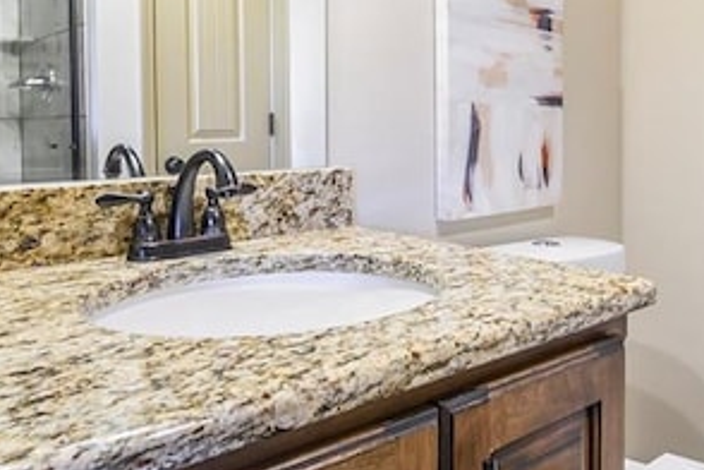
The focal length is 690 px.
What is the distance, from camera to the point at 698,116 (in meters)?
1.66

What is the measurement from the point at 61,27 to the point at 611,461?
926 mm

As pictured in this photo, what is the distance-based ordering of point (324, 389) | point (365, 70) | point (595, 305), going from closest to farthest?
point (324, 389), point (595, 305), point (365, 70)

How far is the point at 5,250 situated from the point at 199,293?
0.26 metres

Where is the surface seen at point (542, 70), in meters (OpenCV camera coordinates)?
(0.43, -0.37, 1.54)

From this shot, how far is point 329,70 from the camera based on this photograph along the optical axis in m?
1.24

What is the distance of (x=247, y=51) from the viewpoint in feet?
3.85

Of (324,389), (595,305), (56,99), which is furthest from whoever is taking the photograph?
(56,99)

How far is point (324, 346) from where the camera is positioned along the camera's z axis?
2.02 feet

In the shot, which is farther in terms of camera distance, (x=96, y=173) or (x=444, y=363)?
(x=96, y=173)

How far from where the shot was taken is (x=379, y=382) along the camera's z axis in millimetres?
580

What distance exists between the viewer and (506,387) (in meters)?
0.72

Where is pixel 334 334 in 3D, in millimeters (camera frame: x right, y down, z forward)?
(-17, 88, 653)

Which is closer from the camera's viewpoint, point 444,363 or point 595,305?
point 444,363

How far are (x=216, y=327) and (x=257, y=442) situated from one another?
0.38 meters

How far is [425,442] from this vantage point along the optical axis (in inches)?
25.4

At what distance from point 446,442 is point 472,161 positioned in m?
0.85

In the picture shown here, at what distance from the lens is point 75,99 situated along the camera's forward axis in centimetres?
99

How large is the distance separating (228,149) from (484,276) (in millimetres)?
516

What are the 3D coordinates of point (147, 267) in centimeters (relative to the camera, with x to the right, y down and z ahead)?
(-27, 4, 93)

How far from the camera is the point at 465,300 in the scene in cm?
77

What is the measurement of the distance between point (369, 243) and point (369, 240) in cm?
2

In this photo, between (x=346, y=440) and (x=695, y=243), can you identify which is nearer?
(x=346, y=440)
